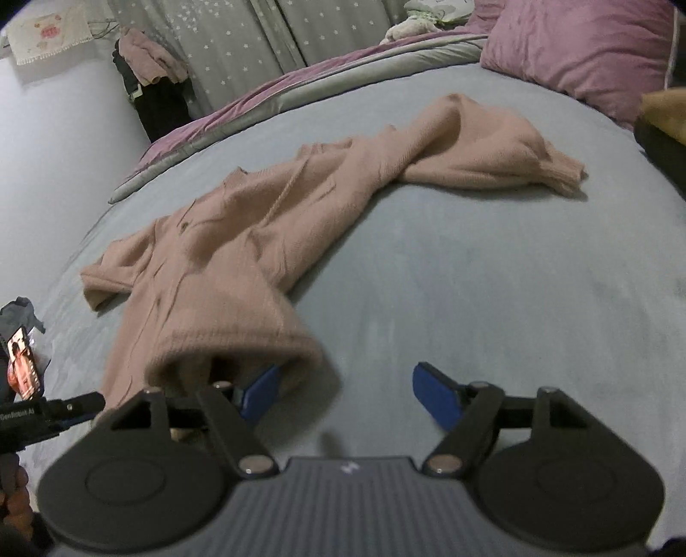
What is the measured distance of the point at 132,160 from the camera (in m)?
1.940

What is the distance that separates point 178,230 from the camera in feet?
1.526

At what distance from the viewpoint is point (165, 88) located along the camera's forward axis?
1.858 m

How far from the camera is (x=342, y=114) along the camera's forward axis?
66.2 cm

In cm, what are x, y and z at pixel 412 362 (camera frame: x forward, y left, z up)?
(19.6, -4.0, -4.3)

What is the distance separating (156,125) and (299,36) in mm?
1360

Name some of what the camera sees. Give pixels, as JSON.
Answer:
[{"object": "lit phone", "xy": [23, 362]}, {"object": "sweater", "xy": [257, 240]}]

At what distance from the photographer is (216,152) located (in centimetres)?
89.4

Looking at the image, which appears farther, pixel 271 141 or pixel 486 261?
pixel 271 141

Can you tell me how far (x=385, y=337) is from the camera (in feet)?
0.706

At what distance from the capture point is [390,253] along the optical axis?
27.1 cm

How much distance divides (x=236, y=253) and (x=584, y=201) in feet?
1.009

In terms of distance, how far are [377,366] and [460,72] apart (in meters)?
0.872

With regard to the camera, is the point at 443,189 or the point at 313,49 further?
the point at 313,49

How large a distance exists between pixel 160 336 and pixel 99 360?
30.8 centimetres

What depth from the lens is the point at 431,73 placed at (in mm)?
760

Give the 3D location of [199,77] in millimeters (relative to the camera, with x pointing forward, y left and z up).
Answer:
(1936, 1217, 1764)

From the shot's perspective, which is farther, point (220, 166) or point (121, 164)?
point (121, 164)
